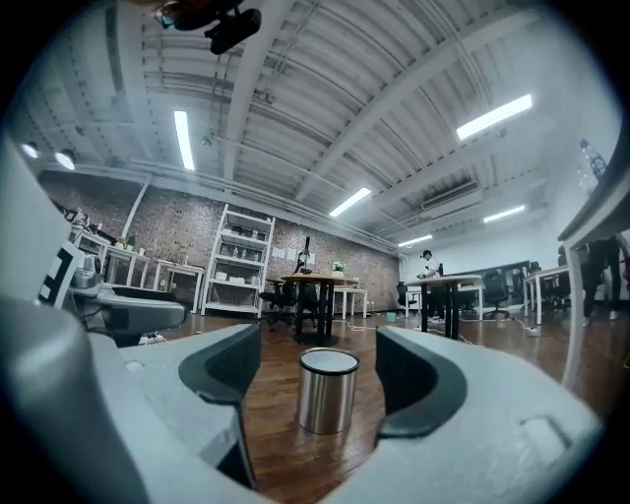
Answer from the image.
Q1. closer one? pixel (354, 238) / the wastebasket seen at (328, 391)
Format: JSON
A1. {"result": "wastebasket seen at (328, 391)"}

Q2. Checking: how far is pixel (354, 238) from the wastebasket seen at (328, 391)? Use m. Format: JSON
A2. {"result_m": 4.79}

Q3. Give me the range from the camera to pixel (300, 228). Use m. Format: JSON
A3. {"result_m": 3.96}

